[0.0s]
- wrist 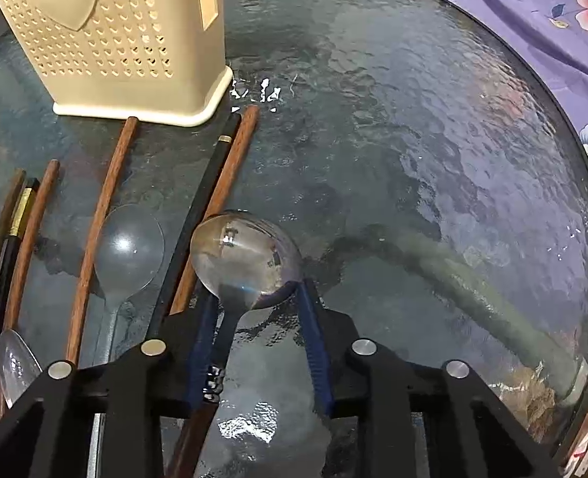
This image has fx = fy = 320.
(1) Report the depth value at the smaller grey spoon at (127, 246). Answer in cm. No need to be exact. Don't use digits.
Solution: fourteen centimetres
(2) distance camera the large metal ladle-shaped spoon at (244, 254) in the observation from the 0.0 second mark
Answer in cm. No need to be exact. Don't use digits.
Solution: twelve centimetres
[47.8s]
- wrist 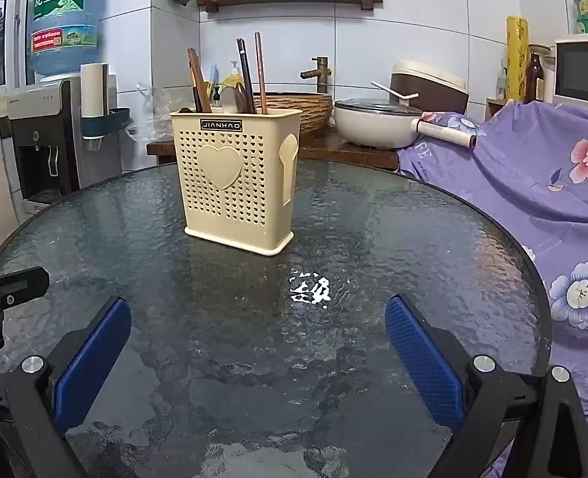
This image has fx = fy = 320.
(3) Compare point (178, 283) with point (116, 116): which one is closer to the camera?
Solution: point (178, 283)
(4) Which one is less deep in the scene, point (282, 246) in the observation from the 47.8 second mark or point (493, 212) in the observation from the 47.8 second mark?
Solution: point (282, 246) in the observation from the 47.8 second mark
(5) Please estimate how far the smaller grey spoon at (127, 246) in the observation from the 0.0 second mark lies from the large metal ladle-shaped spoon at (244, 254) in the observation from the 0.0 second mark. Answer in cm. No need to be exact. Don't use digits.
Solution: six centimetres
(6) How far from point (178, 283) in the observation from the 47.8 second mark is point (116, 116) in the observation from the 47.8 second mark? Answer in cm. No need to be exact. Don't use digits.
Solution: eighty-one centimetres
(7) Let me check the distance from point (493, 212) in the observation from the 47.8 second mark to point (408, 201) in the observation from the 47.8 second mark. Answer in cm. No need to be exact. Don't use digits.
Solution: thirty-three centimetres
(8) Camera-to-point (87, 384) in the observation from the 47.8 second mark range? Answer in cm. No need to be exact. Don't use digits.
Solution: seven centimetres
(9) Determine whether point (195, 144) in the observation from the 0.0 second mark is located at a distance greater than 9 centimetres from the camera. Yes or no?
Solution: yes
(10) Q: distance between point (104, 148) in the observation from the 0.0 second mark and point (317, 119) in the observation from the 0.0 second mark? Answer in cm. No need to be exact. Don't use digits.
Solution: thirteen centimetres
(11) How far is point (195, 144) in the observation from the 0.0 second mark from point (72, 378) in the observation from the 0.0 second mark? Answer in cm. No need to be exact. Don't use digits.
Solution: fourteen centimetres
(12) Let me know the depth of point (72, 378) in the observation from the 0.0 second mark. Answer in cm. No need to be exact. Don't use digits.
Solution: six centimetres
